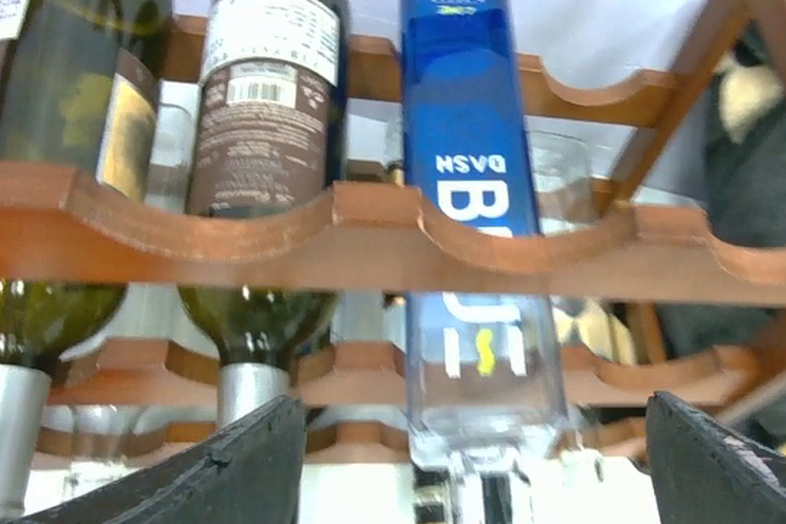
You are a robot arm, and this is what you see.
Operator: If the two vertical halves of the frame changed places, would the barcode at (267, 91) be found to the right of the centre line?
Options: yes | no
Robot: yes
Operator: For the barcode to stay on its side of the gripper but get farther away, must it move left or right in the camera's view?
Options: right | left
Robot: left
